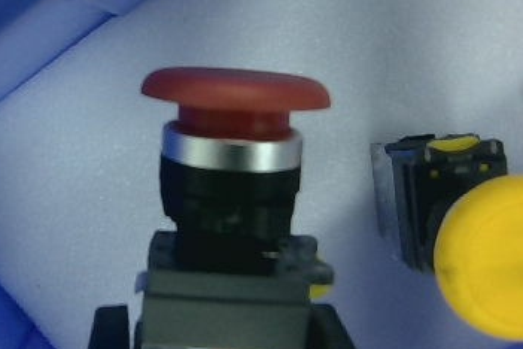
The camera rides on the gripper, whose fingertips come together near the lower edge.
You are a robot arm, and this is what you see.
Prompt: Alignment to the yellow cap at [522, 251], two components please: lateral and vertical. [cm] No need to be exact.
Response: 8 cm to the right, 1 cm up

Prompt: Along the gripper's pointing direction, would the yellow cap at [522, 251] lie beyond a 1 cm advance?
Response: Yes

